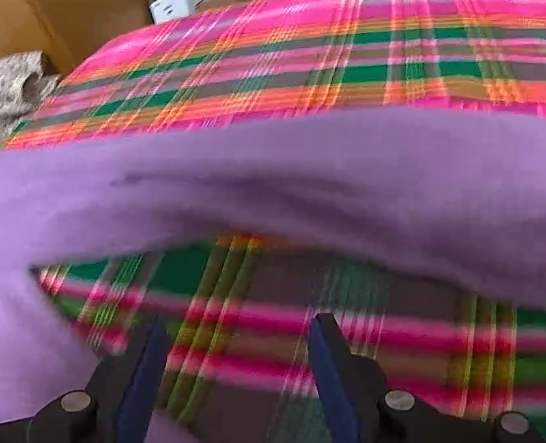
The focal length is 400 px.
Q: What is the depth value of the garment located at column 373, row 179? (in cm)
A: about 20.5 cm
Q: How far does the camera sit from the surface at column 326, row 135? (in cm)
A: about 23.1 cm
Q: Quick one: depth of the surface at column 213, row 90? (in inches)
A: about 14.4 in
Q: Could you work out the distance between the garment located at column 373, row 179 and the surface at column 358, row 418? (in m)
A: about 0.148 m
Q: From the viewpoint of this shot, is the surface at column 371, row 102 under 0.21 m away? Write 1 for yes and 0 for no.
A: 0
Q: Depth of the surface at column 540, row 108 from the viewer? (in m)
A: about 0.227 m
